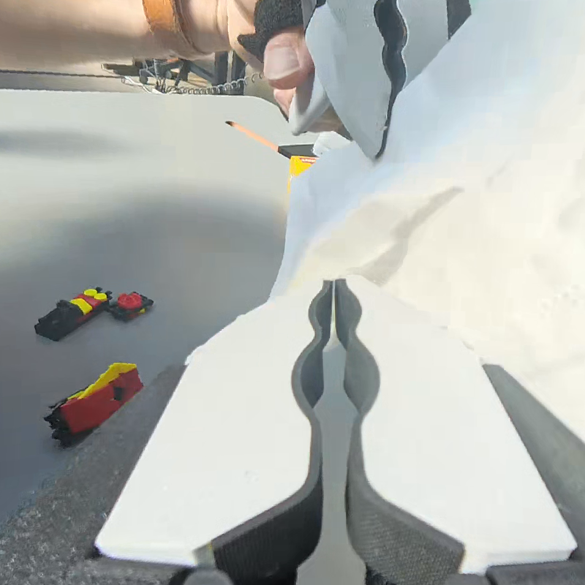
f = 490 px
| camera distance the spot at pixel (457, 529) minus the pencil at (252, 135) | -0.726 meters |
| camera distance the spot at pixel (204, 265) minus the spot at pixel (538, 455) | 0.359 meters |
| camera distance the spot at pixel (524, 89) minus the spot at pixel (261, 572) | 0.060 meters |
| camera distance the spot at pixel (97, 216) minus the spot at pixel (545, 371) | 0.357 meters |
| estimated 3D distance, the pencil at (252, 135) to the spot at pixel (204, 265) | 0.419 meters |
